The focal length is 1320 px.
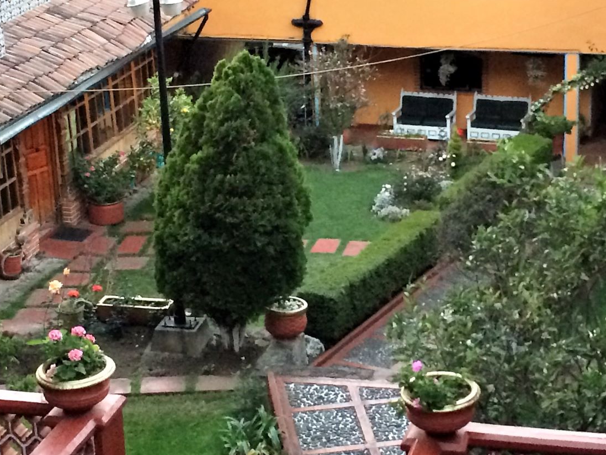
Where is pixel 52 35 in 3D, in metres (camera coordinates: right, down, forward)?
(-3.07, -2.36, 16.32)

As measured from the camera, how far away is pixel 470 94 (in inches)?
888

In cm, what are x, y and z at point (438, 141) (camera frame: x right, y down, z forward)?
(227, -144, 2198)

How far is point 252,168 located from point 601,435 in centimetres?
713

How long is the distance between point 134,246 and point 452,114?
699cm

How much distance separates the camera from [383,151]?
2158cm

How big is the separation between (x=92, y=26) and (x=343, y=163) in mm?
5529

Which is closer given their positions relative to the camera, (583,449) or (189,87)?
(583,449)

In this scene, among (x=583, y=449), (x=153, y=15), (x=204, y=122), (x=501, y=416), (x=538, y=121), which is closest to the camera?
(x=583, y=449)

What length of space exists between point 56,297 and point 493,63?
9732 millimetres

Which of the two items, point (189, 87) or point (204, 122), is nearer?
point (204, 122)

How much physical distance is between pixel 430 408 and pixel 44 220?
12435 millimetres

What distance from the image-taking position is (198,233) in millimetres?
13220

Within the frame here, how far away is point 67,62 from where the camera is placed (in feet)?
52.0

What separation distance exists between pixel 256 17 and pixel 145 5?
8.36 metres

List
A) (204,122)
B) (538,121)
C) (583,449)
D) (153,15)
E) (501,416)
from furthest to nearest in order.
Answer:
1. (538,121)
2. (153,15)
3. (204,122)
4. (501,416)
5. (583,449)

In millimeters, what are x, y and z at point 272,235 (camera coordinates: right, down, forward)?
(-298, 78, 13219)

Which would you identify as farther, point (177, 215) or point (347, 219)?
point (347, 219)

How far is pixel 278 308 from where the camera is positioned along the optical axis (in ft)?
45.9

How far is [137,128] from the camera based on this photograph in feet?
67.0

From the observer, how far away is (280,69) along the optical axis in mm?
21752

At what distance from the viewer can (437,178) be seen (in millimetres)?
18915

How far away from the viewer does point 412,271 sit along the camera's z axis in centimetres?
1642
